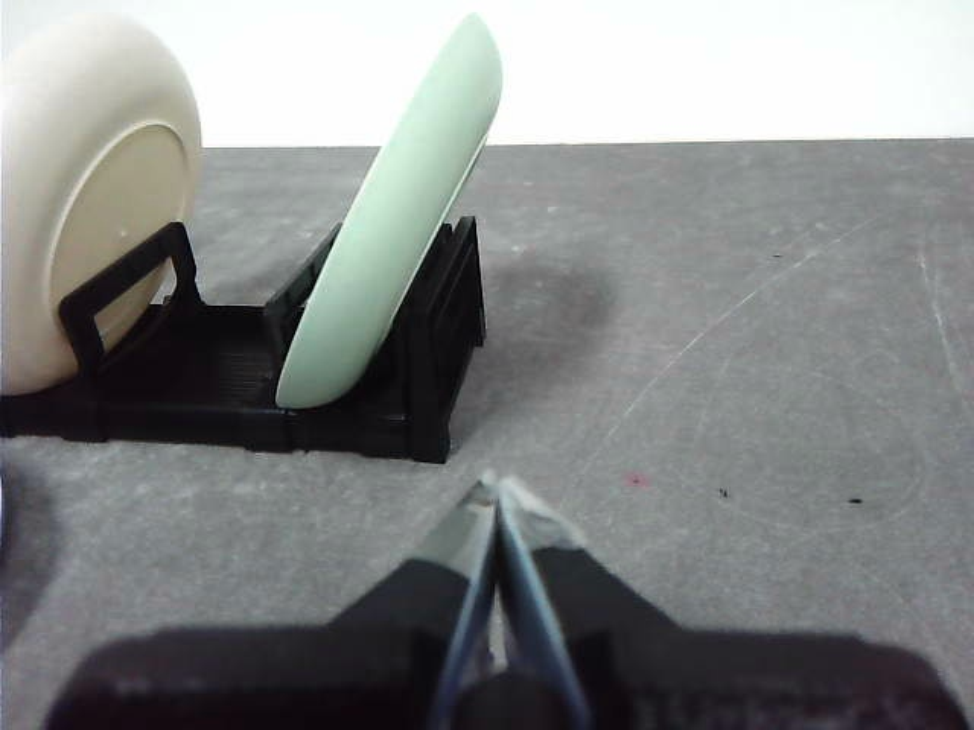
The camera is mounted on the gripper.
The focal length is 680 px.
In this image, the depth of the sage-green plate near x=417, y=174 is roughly 9.4 inches.
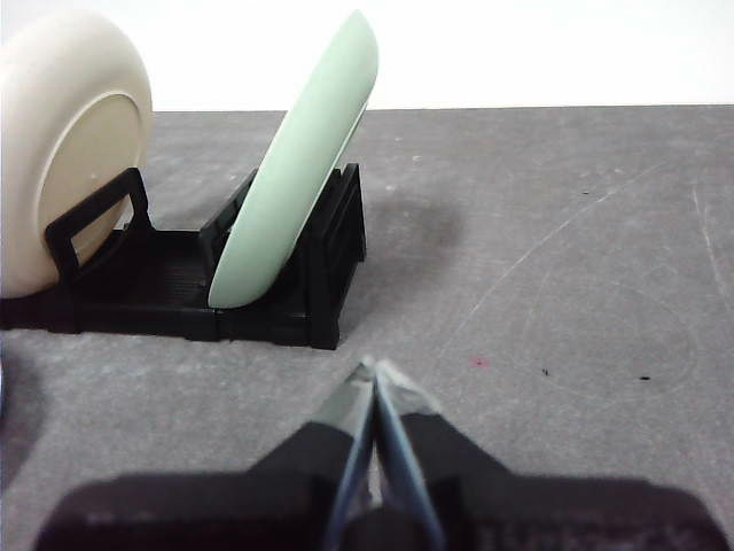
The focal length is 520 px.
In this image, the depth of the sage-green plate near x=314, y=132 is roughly 9.4 inches.
